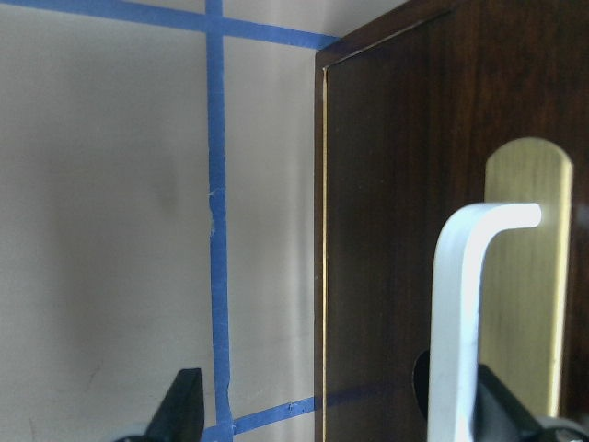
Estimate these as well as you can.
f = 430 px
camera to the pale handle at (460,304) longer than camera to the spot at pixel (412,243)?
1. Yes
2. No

2. No

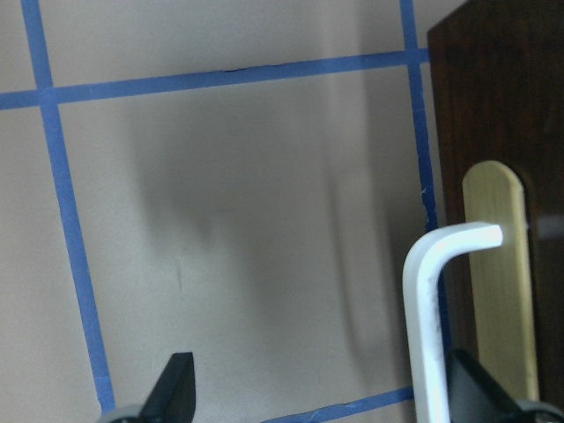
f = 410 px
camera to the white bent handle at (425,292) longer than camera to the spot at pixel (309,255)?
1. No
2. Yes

1. No

